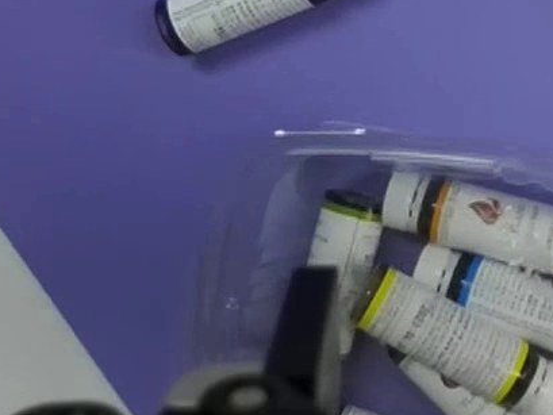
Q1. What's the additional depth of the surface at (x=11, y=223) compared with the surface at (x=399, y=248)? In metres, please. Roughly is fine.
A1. Approximately 0.07 m.

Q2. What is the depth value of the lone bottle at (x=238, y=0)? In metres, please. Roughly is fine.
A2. The camera is 0.36 m from the lone bottle at (x=238, y=0).

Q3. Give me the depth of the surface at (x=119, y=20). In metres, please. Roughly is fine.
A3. About 0.40 m.

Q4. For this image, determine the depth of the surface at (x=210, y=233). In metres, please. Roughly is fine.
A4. Looks like 0.40 m.

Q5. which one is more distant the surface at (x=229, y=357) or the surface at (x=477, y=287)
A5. It would be the surface at (x=229, y=357).

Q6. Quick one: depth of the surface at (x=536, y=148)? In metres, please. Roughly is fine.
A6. It's about 0.35 m away.

